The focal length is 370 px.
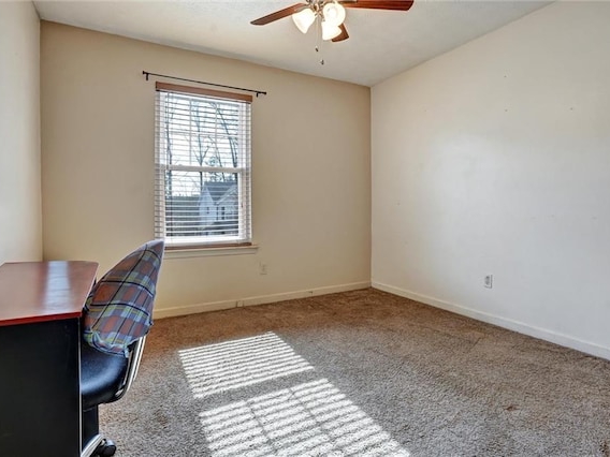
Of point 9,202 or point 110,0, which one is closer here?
point 9,202

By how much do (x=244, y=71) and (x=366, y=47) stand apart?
121 cm

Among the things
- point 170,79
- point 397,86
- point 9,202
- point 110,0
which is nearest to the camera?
point 9,202

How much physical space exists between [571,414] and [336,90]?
11.8 ft

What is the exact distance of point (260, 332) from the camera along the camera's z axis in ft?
9.76

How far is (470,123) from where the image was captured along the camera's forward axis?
3.25 meters

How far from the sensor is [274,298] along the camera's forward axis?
3.88 metres

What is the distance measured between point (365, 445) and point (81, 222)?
2.76m

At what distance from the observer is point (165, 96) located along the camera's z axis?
10.9ft

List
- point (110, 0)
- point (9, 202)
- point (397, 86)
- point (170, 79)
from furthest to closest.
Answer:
point (397, 86)
point (170, 79)
point (110, 0)
point (9, 202)

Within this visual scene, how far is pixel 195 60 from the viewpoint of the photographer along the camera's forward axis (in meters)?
3.42

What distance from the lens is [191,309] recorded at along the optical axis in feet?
11.3

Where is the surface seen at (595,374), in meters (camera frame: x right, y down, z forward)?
(1.75, 0.88, 2.15)

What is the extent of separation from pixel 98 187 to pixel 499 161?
3.37 meters

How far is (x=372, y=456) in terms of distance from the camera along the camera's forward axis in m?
1.47

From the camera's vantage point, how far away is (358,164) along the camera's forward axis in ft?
14.3

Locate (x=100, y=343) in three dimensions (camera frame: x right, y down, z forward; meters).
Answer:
(-0.60, 0.34, 1.09)

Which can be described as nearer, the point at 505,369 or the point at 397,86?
the point at 505,369

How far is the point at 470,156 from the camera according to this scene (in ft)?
10.7

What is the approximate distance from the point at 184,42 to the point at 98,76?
0.77 m

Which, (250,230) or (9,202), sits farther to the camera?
(250,230)

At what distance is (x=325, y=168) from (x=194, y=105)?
1522 millimetres

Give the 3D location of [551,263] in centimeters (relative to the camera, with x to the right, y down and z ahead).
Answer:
(185, 26, 269)
